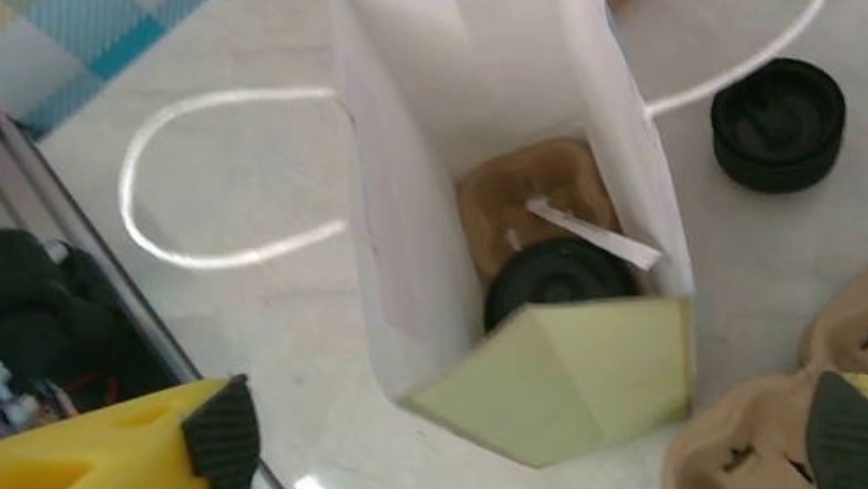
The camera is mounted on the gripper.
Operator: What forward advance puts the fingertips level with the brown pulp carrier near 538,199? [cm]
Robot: 40.1 centimeters
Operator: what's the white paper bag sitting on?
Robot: It's on a pale tabletop.
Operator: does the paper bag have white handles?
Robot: Yes, it has white loop handles on its sides.
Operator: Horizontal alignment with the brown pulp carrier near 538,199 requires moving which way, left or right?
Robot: right
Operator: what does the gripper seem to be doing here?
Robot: It looks like it's packing or unpacking cup carriers and round black items with a paper bag.
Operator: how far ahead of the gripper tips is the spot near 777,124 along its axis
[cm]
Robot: 38.5 centimeters
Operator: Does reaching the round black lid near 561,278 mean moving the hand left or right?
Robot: right
